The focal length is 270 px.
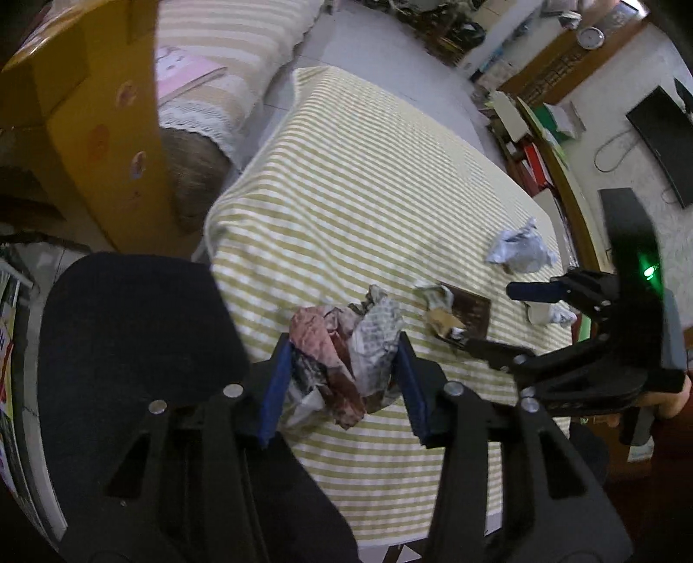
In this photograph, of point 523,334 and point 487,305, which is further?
point 523,334

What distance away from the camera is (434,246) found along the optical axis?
0.24m

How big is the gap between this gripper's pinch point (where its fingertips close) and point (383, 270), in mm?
90

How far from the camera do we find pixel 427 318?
203 millimetres

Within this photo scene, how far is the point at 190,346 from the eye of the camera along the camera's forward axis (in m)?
0.12

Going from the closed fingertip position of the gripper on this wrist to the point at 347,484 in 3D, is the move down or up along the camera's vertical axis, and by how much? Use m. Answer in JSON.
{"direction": "down", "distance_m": 0.108}

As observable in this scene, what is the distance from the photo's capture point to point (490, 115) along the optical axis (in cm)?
171.2

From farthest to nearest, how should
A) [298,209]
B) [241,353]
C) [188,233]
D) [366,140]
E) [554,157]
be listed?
[554,157] > [188,233] > [366,140] > [298,209] > [241,353]

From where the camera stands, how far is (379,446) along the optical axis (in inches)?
6.14

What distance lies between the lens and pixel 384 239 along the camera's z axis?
21.8cm

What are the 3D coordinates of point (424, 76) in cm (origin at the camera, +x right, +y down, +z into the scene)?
(61.2, -152.2, 159.4)

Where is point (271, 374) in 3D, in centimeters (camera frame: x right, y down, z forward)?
(-2.6, 3.6, 8.5)

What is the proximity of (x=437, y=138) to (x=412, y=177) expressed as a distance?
0.403 ft

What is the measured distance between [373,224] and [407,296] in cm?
6.5

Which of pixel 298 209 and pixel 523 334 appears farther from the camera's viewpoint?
pixel 523 334

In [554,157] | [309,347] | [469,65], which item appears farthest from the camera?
[469,65]

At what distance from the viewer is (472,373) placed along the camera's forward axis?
0.22m

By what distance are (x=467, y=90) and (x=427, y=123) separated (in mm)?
2498

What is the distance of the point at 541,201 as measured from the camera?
1183 millimetres

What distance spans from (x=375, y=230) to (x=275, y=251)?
3.44 inches

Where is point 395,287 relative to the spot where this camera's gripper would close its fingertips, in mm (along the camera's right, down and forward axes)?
(40, -22, 76)

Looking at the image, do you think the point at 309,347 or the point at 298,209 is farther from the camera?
the point at 298,209

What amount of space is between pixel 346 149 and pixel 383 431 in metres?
0.24

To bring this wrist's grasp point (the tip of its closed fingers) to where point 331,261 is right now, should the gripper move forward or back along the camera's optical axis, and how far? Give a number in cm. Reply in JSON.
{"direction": "forward", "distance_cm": 5.9}

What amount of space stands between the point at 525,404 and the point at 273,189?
0.632 ft

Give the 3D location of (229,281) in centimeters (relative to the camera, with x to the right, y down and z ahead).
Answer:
(-7.1, 0.6, 15.4)

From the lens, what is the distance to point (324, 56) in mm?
1135
